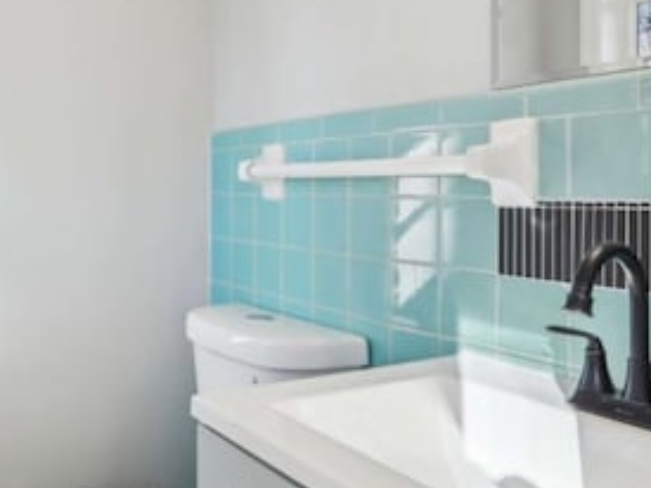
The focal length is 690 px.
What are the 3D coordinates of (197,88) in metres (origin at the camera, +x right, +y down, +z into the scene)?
(-0.33, -0.40, 1.73)

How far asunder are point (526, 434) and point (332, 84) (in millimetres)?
749

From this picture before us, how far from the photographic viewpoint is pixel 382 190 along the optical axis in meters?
1.30

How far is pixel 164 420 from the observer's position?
173 centimetres

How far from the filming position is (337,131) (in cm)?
139

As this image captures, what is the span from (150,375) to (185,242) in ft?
1.12

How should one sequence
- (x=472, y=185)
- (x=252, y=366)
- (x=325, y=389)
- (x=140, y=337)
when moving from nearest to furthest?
(x=325, y=389)
(x=472, y=185)
(x=252, y=366)
(x=140, y=337)

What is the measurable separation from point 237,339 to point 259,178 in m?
0.38

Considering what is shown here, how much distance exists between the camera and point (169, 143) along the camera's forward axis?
1693mm

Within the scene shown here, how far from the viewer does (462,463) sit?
3.22ft

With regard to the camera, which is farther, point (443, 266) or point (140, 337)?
point (140, 337)

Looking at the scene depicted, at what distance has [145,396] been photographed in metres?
1.69

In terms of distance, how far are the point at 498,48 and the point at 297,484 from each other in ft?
2.33

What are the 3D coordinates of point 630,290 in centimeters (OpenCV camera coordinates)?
(34, 5, 89)

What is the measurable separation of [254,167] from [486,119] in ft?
1.90

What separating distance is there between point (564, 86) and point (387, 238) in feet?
1.33

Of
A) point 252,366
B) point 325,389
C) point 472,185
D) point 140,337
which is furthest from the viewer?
point 140,337

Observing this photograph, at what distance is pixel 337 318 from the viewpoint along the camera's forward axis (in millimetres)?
1407

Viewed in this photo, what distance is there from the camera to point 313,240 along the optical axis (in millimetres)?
1458

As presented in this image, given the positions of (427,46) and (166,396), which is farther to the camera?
(166,396)

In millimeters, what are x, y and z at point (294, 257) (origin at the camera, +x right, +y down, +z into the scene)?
(-75, 26, 1510)

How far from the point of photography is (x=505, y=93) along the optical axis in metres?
1.09

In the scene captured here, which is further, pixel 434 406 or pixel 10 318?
pixel 10 318
